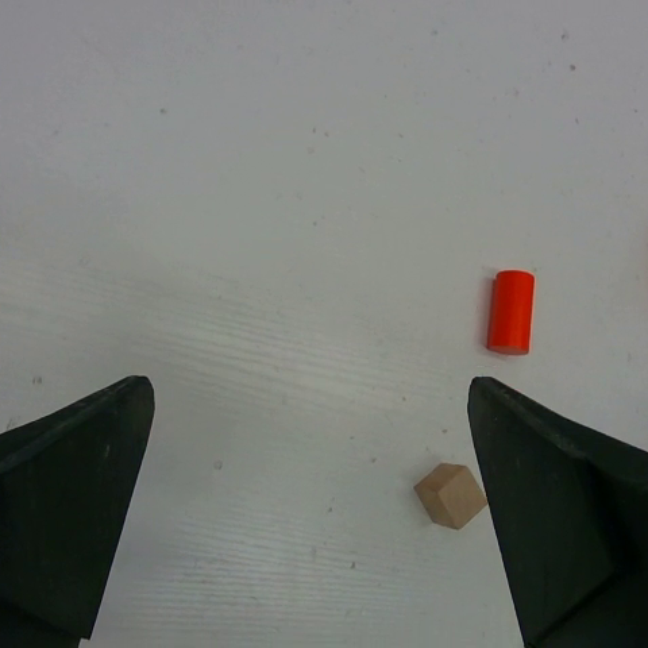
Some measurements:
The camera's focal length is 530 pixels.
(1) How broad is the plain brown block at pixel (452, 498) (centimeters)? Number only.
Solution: 3
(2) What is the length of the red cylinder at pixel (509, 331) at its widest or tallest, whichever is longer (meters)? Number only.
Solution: 0.05
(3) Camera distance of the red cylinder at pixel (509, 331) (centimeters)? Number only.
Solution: 33
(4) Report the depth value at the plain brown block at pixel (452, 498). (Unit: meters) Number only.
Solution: 0.28
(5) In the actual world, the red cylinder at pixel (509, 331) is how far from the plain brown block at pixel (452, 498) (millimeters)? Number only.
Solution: 111
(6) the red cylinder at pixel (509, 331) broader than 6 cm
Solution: no
